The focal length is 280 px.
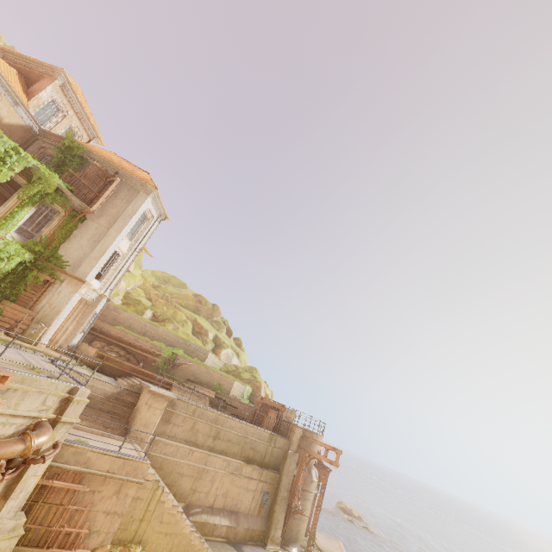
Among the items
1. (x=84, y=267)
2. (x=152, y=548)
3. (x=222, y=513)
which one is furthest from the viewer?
(x=84, y=267)

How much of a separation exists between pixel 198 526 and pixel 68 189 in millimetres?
21501

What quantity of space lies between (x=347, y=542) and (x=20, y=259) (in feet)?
143

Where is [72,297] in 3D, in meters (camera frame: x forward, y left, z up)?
(17.34, 12.76, -1.33)

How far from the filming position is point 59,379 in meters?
10.2

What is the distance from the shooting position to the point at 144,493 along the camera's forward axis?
11.7 m

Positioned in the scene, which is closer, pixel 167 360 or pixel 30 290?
pixel 30 290

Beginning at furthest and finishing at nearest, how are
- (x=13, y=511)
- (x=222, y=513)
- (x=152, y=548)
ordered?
(x=222, y=513)
(x=152, y=548)
(x=13, y=511)

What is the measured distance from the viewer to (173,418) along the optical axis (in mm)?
15500

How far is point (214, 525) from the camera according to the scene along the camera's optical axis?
50.9 feet

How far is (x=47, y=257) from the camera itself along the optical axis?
1747 cm

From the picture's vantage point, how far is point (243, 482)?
1738 centimetres

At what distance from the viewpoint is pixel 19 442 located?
8023 mm

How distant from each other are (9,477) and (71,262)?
13.0 metres

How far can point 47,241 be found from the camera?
17.6 meters

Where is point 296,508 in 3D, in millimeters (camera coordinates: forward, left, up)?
(18359, -1348, -15462)

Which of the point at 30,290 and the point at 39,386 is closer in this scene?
the point at 39,386

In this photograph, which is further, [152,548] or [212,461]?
[212,461]

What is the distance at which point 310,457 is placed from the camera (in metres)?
20.0

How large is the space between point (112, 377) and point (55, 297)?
6.39 m

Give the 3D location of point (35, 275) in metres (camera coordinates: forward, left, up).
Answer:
(16.86, 14.67, 0.03)

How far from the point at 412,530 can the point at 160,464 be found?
224ft

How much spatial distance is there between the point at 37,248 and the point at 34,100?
10.7 metres
